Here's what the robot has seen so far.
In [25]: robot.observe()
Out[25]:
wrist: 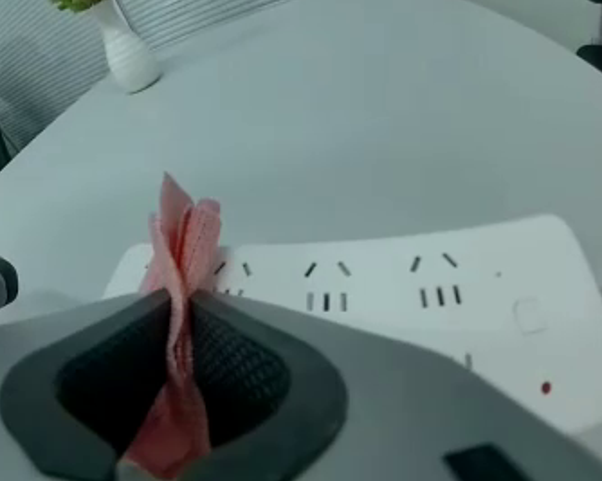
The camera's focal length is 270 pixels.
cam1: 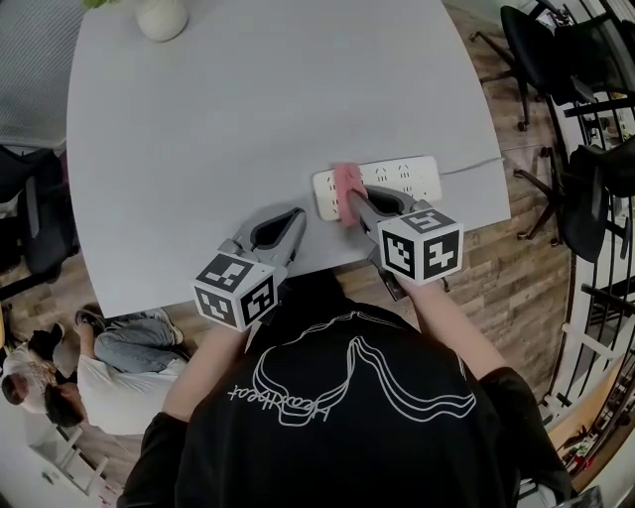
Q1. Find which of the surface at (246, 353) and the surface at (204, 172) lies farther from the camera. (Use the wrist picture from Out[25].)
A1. the surface at (204, 172)

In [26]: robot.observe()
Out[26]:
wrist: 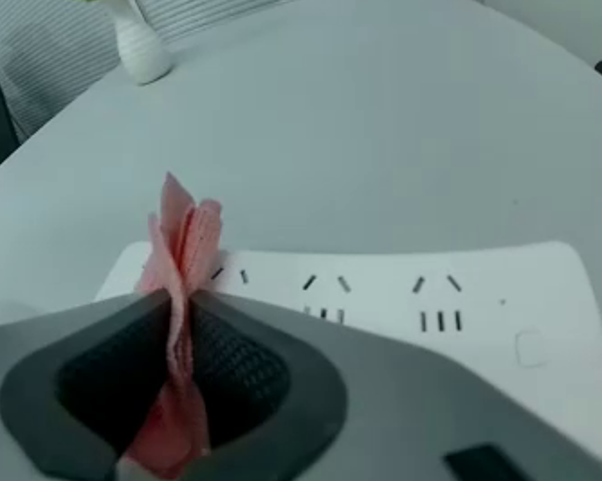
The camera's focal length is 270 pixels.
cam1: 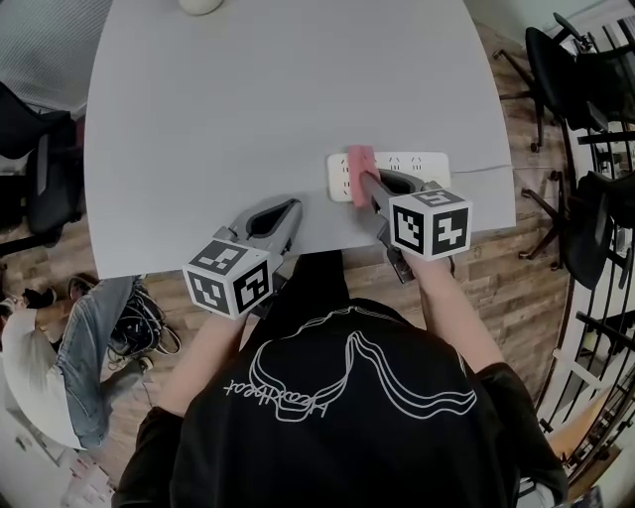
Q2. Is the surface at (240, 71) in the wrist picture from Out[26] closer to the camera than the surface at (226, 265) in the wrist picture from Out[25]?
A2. no

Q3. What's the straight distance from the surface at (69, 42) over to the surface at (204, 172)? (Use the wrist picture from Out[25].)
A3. about 111.4 centimeters

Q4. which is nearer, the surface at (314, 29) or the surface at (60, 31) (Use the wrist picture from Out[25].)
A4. the surface at (314, 29)

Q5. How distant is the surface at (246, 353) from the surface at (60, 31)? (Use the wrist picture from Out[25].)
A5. about 129.0 centimeters

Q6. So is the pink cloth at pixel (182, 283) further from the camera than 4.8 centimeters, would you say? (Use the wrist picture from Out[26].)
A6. yes

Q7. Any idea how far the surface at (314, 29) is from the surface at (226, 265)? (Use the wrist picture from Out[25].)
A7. about 46.6 centimeters

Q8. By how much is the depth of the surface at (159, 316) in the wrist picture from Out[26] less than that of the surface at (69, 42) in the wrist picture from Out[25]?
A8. 51.0 centimeters

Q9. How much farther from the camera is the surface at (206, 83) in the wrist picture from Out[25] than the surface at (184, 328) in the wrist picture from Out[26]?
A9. 25.6 centimeters

